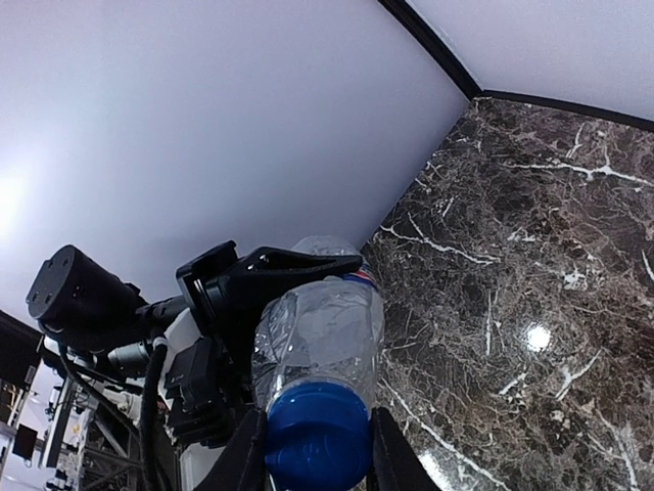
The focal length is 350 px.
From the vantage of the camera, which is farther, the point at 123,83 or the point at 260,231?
the point at 260,231

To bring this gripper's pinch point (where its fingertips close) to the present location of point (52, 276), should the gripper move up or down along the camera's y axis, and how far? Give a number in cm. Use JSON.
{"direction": "up", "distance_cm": 3.2}

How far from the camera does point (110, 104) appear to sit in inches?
19.85

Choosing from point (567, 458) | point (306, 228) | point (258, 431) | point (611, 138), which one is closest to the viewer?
point (258, 431)

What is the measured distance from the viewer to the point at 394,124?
676 millimetres

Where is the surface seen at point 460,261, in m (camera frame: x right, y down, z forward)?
(0.215, 0.023, 0.497)

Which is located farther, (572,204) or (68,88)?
(68,88)

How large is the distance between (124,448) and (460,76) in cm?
419.1

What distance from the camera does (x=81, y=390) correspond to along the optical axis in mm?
789

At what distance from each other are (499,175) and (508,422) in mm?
372

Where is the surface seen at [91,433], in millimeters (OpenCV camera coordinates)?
(-2610, 2159, 3063)

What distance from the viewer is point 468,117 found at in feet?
2.07

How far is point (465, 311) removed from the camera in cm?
44.7

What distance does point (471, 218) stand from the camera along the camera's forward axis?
1.696ft

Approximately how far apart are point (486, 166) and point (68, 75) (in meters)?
0.74

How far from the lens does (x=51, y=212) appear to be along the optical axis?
1.769 ft

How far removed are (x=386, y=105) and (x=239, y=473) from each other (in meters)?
0.69

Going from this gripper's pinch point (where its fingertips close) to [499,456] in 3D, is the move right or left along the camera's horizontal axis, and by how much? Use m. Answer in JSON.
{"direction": "right", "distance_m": 0.204}

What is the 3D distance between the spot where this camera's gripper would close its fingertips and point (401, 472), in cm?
3.7

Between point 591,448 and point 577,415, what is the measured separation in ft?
0.13

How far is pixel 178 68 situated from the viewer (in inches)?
20.35

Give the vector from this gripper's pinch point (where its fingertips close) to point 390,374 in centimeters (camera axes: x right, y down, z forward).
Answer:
(11.0, 14.1, 40.1)

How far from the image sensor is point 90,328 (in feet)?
0.61

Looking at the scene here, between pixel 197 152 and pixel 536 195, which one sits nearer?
pixel 536 195

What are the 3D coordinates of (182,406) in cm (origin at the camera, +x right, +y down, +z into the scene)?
(-5.4, 6.5, 12.4)

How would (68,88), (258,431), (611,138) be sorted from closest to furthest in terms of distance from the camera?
(258,431), (611,138), (68,88)

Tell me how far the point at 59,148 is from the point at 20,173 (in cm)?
10.1
